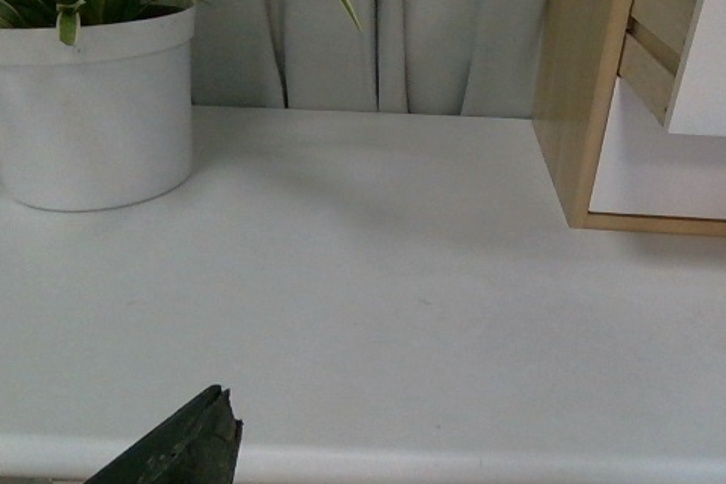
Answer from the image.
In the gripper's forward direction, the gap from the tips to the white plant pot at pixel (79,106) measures 34 centimetres.
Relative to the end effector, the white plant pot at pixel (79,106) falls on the left.
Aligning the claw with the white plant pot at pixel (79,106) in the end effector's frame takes 24 centimetres left and 3 centimetres down.
